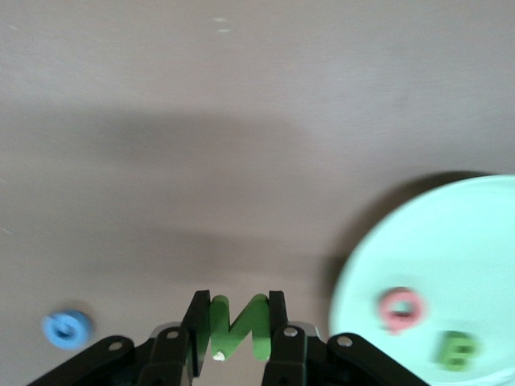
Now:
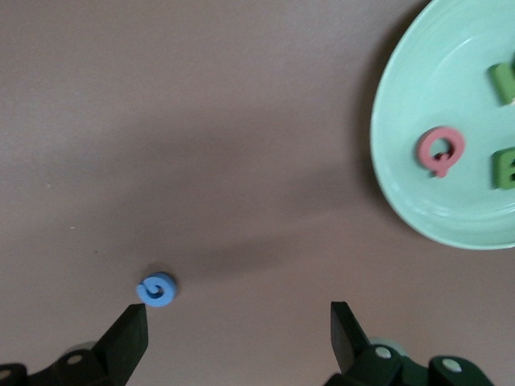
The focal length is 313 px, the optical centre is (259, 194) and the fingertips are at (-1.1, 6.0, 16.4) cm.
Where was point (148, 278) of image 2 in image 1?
[62, 314]
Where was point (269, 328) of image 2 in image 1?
out of view
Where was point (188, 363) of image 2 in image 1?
out of view
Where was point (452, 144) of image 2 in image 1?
[415, 310]
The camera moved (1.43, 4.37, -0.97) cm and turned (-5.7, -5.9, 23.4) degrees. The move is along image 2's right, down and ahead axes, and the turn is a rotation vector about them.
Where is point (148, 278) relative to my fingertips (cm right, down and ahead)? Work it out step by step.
Same point in image 1: (62, 314)
Lens distortion: small
Corrected for the turn = (62, 314) rotated by (5.7, 5.9, -23.4) degrees = (161, 331)
Parallax in y = 331 - 278 = 53 px
Pixels from centre = 331 - 194 = 137 px
Depth = (focal length * move down - pixels from centre * move ahead) / parallax = (313 * 4.37 - 137 * (-0.97)) / 53 = (1367.81 - (-132.89)) / 53 = 1500.7 / 53 = 28.3 cm
Right of the camera = (x - centre x) * depth / focal length = (148 - 259) * 28.3 / 313 = -10.0 cm
Down from the camera = (y - centre y) * depth / focal length = (278 - 194) * 28.3 / 313 = 7.6 cm
Offset = (right, down, depth) - fingertips = (-10.0, 7.6, 28.3) - (-1.1, 6.0, 16.4) = (-8.9, 1.6, 11.9) cm
Between the fingers? no
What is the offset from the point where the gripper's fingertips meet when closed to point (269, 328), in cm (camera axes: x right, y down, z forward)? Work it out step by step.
Same point in image 1: out of view, so can't triangulate
Depth by eye ~ 29.8 cm
Right of the camera ~ 1.0 cm
Down from the camera ~ 12.9 cm
Offset = (right, down, depth) - fingertips = (1.0, 12.9, 29.8) - (-1.1, 6.0, 16.4) = (2.1, 6.9, 13.4) cm
Between the fingers? no
